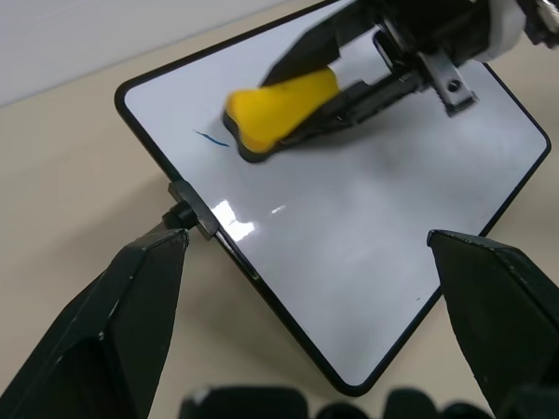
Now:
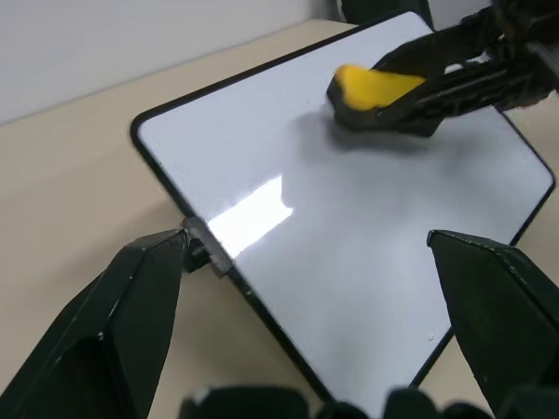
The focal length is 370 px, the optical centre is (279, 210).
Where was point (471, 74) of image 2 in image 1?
moved
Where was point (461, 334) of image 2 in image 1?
on the gripper
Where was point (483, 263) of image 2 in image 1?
on the gripper
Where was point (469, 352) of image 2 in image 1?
on the gripper
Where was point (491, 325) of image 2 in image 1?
on the gripper
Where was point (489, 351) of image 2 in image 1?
on the gripper
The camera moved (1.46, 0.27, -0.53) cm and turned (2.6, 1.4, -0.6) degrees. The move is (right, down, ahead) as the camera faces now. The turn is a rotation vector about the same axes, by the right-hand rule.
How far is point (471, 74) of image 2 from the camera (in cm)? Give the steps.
Match in image 1: it moved, so can't triangulate
Depth ≈ 17.8 cm
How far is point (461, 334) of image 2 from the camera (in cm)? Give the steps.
Match in image 1: it moves with the camera, so can't triangulate
Depth ≈ 8.7 cm
